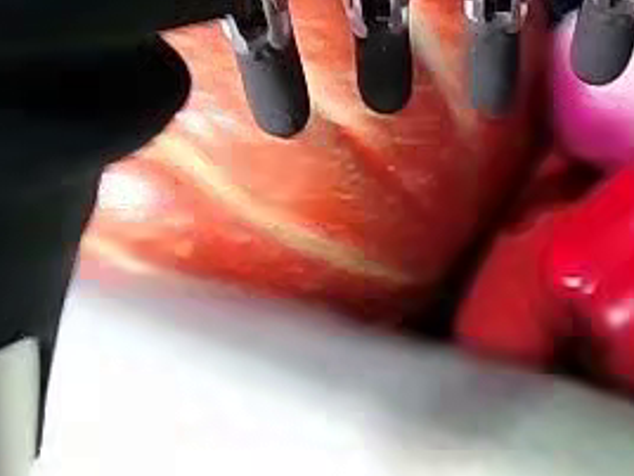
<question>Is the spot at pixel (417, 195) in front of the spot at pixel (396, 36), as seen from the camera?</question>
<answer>no</answer>
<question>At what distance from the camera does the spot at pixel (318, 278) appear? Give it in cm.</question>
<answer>24.1 cm</answer>
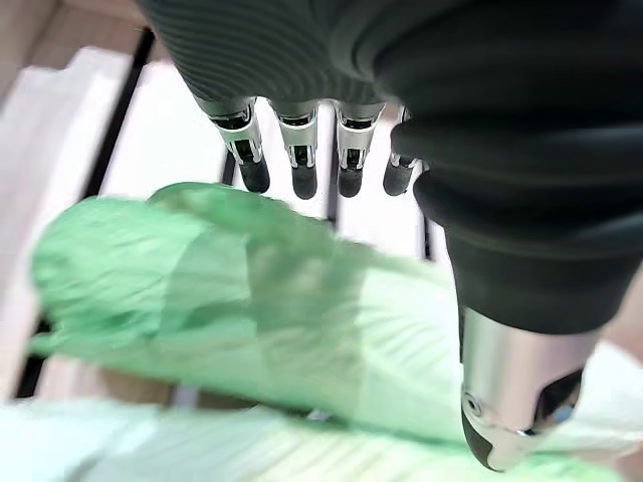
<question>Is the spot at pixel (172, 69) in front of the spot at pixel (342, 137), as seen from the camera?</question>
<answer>no</answer>
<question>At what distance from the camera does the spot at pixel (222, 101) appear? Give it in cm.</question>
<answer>10.5 cm</answer>
